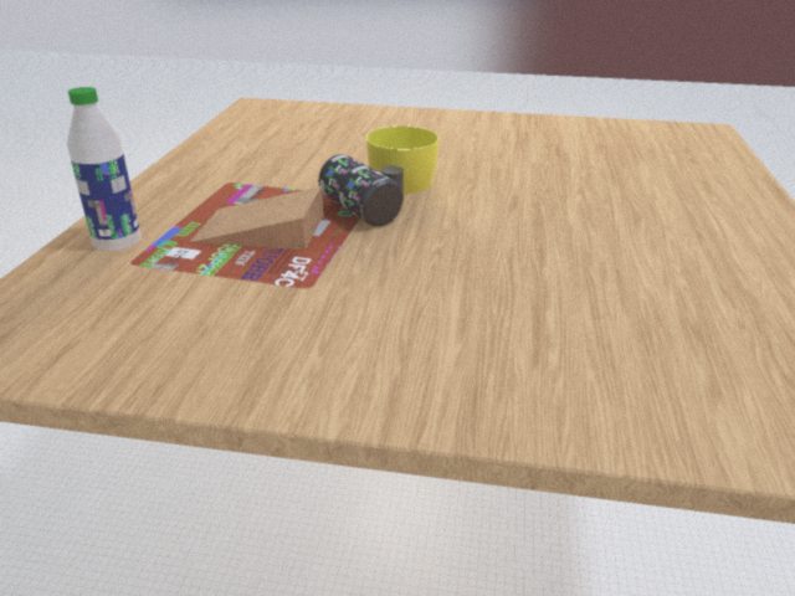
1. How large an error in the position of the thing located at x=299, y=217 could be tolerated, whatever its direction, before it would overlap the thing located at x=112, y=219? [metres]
0.065 metres
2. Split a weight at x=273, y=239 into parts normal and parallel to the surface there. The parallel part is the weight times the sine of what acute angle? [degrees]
90°
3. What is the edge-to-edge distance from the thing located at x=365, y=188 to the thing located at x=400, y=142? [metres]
0.026 metres
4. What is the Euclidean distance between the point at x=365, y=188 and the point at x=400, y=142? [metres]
0.220 metres
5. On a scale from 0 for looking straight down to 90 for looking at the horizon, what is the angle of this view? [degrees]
58°
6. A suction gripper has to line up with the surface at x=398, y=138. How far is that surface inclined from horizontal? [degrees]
87°
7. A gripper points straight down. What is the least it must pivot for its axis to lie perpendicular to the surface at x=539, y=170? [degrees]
0°
